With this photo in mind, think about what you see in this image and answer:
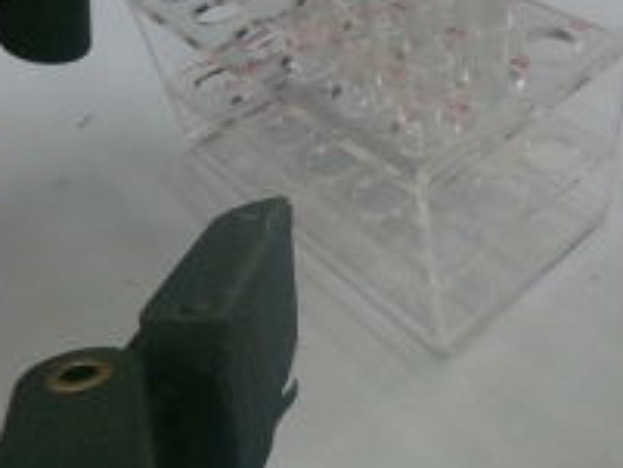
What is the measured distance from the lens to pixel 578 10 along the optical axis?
0.311m

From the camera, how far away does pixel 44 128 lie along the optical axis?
0.329 meters

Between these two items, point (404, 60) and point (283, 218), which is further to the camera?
point (404, 60)

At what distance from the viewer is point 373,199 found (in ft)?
0.726

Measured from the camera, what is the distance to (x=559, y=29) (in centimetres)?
18.2

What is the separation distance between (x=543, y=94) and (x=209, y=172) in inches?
6.11

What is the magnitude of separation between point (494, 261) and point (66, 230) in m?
0.165

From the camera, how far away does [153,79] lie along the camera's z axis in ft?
1.116

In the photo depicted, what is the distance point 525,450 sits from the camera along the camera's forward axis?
17.5 centimetres

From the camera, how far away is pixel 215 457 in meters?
0.079

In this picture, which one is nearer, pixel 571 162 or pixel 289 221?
pixel 289 221

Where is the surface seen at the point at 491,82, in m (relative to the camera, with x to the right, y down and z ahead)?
(0.047, -0.040, 0.174)

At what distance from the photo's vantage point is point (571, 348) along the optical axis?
0.192 meters

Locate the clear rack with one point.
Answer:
[429, 175]

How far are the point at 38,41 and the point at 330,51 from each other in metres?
0.084

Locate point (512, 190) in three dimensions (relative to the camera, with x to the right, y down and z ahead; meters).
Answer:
(0.061, -0.013, 0.198)

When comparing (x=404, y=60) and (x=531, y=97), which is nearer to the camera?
(x=531, y=97)
